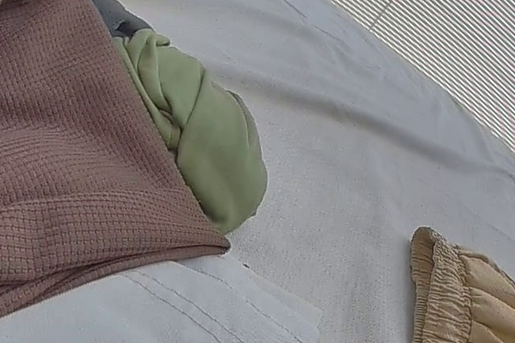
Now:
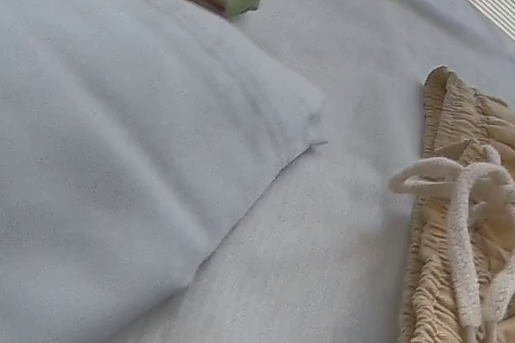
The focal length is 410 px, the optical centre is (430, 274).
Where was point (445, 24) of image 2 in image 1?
[432, 146]
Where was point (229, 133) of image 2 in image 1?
out of view
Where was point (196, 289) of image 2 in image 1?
out of view
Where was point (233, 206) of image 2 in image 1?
out of view
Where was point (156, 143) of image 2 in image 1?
out of view
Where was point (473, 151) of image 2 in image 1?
out of view
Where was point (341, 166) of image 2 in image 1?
out of view
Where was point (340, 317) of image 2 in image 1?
out of view
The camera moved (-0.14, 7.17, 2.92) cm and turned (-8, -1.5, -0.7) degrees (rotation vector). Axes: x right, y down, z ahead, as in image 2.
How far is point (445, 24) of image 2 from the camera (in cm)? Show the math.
In image 1: (432, 146)
Lens distortion: too large to triangulate
Estimated depth ≈ 44.9 cm
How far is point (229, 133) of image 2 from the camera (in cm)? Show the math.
In image 1: out of view, so can't triangulate
Estimated depth ≈ 10.7 cm
